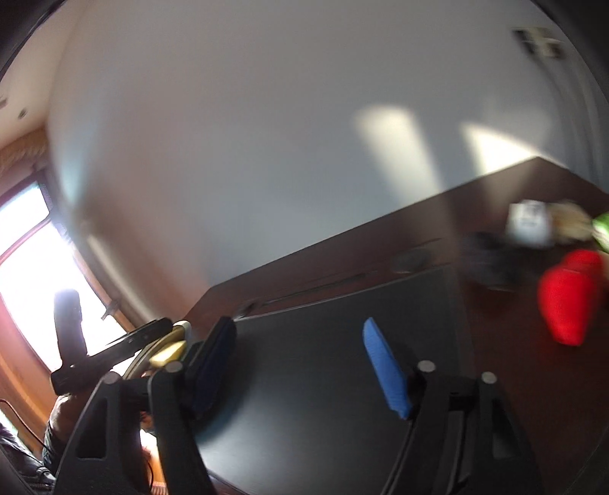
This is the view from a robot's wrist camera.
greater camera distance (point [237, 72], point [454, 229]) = point [237, 72]
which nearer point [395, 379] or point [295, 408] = point [395, 379]
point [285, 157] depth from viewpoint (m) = 0.533
